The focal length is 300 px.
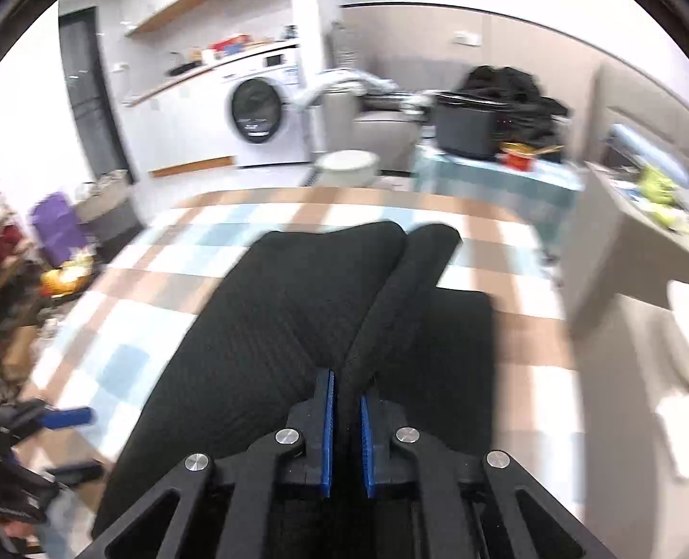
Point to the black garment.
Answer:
(274, 321)

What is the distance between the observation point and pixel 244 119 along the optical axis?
78.46 inches

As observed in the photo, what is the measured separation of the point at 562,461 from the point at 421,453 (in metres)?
0.212

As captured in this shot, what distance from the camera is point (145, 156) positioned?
2.569 meters

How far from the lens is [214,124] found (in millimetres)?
2182

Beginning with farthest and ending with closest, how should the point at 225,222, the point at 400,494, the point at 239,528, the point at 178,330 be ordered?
the point at 225,222 > the point at 178,330 > the point at 400,494 > the point at 239,528

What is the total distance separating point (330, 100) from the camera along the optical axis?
5.101 feet

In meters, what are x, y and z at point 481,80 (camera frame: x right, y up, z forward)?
(1.017, 1.530, 1.684)

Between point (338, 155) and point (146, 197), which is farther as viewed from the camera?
point (146, 197)

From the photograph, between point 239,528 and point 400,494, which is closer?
point 239,528

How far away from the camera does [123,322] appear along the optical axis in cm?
33.1

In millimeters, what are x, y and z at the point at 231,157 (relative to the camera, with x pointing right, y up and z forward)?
(-1021, 1138, 2403)

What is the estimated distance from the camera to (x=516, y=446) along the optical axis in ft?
0.597

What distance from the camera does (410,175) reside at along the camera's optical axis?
1.755 m

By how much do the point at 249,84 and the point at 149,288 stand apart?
2046 millimetres

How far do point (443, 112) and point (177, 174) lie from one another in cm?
280.6

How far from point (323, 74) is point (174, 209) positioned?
56.39 inches

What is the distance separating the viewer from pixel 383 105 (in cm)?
167.0
